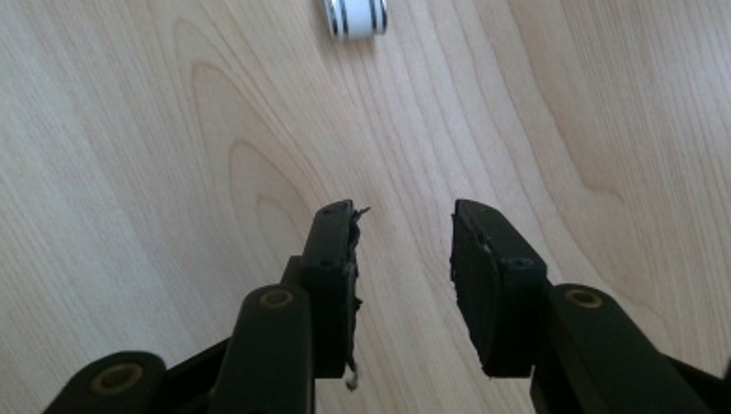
depth from camera for pixel 627,243
[m]
Answer: 0.162 m
Calculate the distance from pixel 627,243 to pixel 388,109. [m]
Answer: 0.111 m
What's the distance from my viewpoint to pixel 644,232, in m?
Answer: 0.162 m
Need depth of pixel 314,118 from the camera. [m]
Answer: 0.146 m
